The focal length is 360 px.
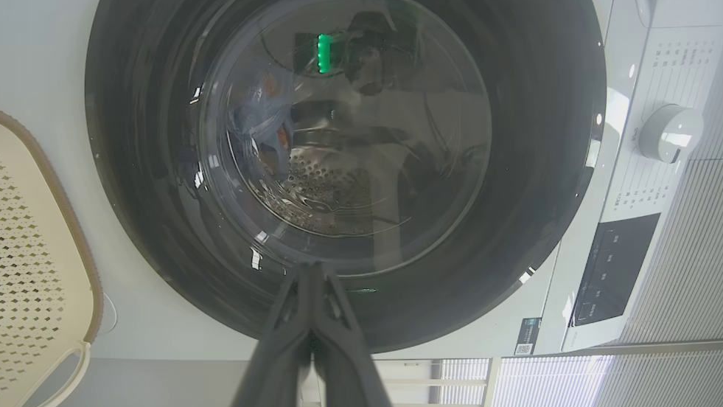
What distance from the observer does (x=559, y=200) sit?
35.9 cm

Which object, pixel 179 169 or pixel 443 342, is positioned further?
pixel 443 342

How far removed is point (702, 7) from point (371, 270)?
1.304 ft

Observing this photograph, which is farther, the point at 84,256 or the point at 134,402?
the point at 134,402

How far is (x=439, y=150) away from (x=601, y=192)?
7.15 inches

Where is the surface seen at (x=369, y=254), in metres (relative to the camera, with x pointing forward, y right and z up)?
(0.430, 0.011, -0.062)

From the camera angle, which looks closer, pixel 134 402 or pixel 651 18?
pixel 651 18

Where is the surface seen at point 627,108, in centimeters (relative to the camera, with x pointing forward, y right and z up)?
(37.6, 25.8, 9.1)

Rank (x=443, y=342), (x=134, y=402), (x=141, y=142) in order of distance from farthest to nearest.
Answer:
1. (x=134, y=402)
2. (x=443, y=342)
3. (x=141, y=142)

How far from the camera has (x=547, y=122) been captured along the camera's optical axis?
0.341 meters

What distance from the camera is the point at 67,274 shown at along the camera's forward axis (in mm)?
411

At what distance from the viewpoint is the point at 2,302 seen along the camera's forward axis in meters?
0.403

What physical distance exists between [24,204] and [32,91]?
0.133 meters

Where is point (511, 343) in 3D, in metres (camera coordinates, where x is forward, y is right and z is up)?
(0.487, 0.201, -0.190)

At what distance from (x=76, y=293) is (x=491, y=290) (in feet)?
1.682

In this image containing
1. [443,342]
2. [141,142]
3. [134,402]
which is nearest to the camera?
[141,142]

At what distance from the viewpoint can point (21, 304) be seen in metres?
0.406

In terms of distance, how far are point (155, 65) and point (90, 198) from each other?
7.73 inches

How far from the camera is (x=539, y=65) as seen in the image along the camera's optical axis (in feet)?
1.068

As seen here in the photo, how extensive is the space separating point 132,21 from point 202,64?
0.216 feet

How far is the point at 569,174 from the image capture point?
34.8 centimetres

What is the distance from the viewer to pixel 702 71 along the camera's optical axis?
36.9cm

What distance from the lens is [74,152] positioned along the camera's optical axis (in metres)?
0.375
